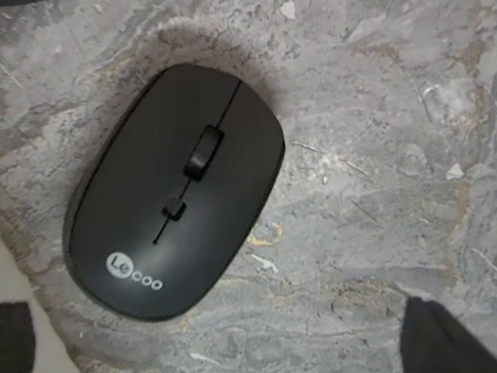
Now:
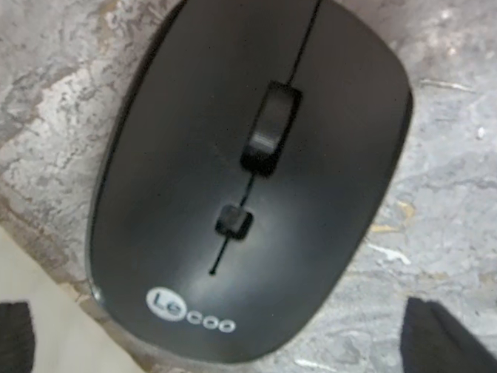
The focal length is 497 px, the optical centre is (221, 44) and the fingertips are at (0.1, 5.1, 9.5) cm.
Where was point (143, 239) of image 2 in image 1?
[111, 216]
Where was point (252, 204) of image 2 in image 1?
[186, 198]
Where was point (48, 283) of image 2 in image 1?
[16, 271]
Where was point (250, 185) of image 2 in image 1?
[187, 186]
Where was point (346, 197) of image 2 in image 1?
[241, 205]
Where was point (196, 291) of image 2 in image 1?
[142, 255]
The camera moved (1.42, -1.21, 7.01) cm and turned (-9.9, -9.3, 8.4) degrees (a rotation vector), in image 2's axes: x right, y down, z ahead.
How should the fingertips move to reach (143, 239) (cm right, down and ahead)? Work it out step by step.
Match in image 1: (111, 216)
Lens distortion: small
Without the rotation = (111, 216) rotated by (9.9, 9.3, -8.4) degrees = (215, 130)
Parallax in y = 130 - 239 = -109 px
Pixels from centre = 130 - 44 = 86 px
Depth = (focal length · move down - pixels from centre · move ahead) / parallax = (497 · (-1.21) - 86 · 7.01) / (-109) = (-601.37 - 602.86) / (-109) = -1204.23 / (-109) = 11.0 cm
Right of the camera ≈ -1.7 cm
Down from the camera ≈ 4.0 cm
From the fingertips = (right, down, depth) - fingertips = (-1.7, 4.0, 11.0) - (0.1, 5.1, 9.5) = (-1.8, -1.1, 1.5) cm
Between the fingers? no
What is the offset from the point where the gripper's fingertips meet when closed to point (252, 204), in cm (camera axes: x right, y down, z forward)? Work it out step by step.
Match in image 1: (186, 198)
Lens distortion: small
Without the rotation = (186, 198) rotated by (9.9, 9.3, -8.4) degrees = (283, 106)
Parallax in y = 106 - 204 = -98 px
Pixels from centre = 106 - 44 = 62 px
Depth = (focal length · move down - pixels from centre · move ahead) / parallax = (497 · (-1.21) - 62 · 7.01) / (-98) = (-601.37 - 434.62) / (-98) = -1035.99 / (-98) = 10.6 cm
Right of the camera ≈ 0.7 cm
Down from the camera ≈ 3.2 cm
From the fingertips = (right, down, depth) - fingertips = (0.7, 3.2, 10.6) - (0.1, 5.1, 9.5) = (0.6, -1.9, 1.1) cm
Between the fingers? no
